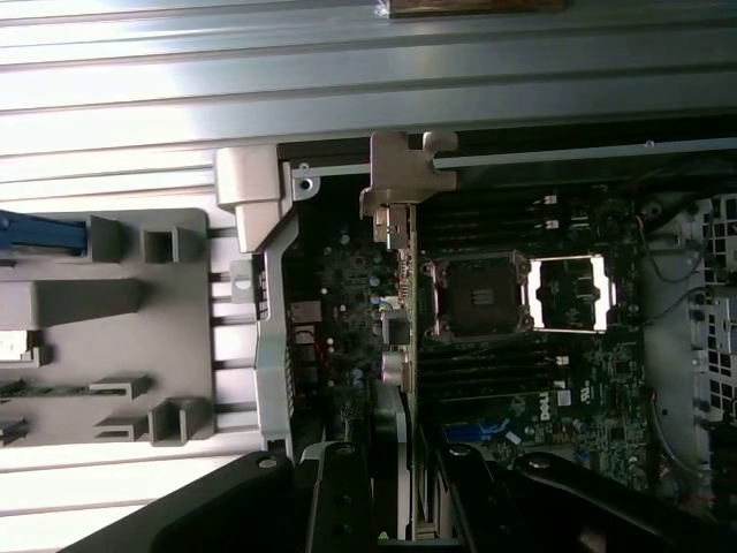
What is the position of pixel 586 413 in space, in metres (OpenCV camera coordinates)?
(0.194, 0.116, 0.398)

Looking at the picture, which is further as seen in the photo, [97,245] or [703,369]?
[703,369]

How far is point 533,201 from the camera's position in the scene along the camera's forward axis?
0.387 meters

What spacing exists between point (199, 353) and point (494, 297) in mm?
264

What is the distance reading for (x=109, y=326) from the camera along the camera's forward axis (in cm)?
40.1

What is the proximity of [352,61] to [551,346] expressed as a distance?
1.003 ft

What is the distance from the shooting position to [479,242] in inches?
15.35

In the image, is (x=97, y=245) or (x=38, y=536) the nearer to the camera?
(x=97, y=245)

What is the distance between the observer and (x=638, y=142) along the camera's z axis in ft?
0.802

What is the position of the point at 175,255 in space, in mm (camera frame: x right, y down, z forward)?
(-154, -22, 362)

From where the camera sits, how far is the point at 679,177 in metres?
0.362

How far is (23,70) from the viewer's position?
0.401 meters

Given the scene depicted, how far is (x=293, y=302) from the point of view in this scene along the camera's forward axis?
0.365 meters

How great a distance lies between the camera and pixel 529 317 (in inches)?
15.23

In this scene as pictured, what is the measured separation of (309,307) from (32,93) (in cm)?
31.8

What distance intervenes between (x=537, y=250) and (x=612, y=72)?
179mm

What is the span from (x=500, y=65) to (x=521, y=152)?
0.208 metres

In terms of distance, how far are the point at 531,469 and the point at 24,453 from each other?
48.2 cm

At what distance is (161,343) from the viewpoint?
0.403 m

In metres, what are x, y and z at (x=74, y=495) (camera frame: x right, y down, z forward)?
(-0.268, 0.196, 0.411)
